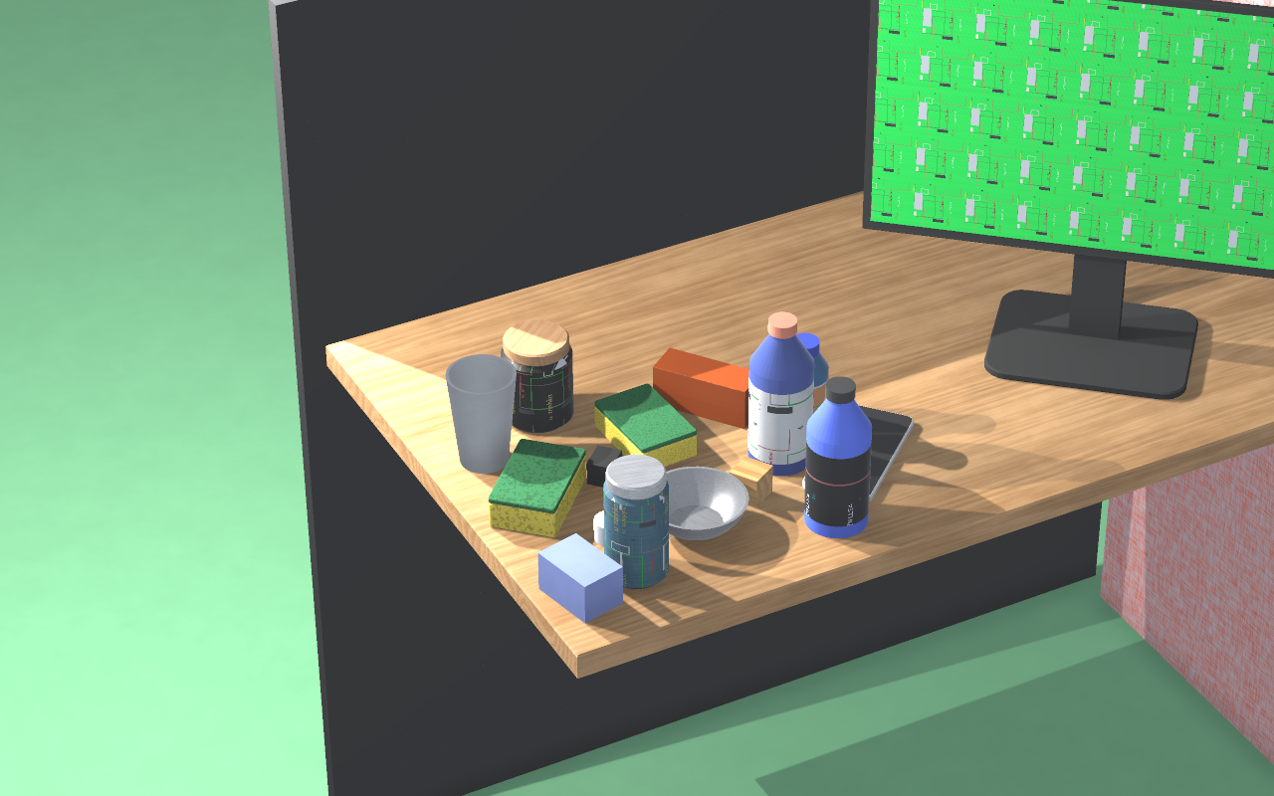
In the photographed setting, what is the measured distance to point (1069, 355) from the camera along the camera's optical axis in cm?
376.9

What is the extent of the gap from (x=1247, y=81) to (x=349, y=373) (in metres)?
1.011

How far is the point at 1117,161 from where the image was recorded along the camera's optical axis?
3.655 metres

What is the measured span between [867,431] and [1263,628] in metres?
1.051

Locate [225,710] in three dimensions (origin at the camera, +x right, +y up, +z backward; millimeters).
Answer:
(-535, -407, -4489)

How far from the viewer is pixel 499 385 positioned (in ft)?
11.846

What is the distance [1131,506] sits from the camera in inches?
178.49

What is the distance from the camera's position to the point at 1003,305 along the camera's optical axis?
3.850m

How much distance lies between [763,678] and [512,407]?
1029 millimetres

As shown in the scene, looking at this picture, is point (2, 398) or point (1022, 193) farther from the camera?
point (2, 398)

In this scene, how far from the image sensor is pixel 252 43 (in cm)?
594.3

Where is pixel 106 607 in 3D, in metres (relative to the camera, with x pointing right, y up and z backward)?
(-0.718, -0.283, -4.667)

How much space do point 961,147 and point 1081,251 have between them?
176 millimetres

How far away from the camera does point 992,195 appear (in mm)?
3715

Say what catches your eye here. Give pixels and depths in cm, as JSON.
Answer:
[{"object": "bowl", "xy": [704, 501], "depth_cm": 356.0}, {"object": "sponge", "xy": [646, 425], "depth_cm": 362.5}]

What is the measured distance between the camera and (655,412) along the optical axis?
364.5cm

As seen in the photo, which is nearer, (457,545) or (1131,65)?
(1131,65)

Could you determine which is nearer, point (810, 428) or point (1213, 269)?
point (810, 428)
